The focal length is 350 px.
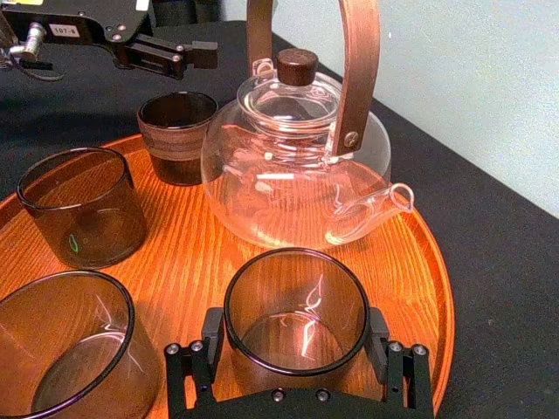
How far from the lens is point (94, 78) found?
1.615 ft

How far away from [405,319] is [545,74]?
0.226m

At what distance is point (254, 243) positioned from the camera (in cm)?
25.0

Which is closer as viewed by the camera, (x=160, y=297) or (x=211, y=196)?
(x=160, y=297)

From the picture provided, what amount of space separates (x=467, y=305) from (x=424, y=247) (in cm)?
4.9

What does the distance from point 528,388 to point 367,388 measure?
0.300 feet

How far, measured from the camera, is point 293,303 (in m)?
0.203

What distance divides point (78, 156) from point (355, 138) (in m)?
0.199

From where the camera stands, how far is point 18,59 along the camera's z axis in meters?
0.252

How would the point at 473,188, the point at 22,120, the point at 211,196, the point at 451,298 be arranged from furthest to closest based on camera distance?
1. the point at 22,120
2. the point at 473,188
3. the point at 211,196
4. the point at 451,298

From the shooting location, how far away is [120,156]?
246 mm

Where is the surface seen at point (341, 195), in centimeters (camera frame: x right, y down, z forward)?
(3.7, -1.2, 21.2)

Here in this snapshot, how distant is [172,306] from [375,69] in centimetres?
18.5

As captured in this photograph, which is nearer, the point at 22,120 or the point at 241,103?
the point at 241,103

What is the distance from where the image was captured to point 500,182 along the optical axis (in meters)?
0.320

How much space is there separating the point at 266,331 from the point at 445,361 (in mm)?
100

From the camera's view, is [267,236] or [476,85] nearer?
[267,236]

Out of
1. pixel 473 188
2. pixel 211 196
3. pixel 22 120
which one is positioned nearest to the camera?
pixel 211 196

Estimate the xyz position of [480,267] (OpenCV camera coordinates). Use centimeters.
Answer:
(14.5, 3.8, 24.9)

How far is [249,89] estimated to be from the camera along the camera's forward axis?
9.57 inches

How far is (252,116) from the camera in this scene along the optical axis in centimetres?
22.2

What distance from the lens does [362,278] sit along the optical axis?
0.786ft

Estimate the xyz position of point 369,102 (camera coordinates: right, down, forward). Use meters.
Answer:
(0.047, -0.060, 0.184)
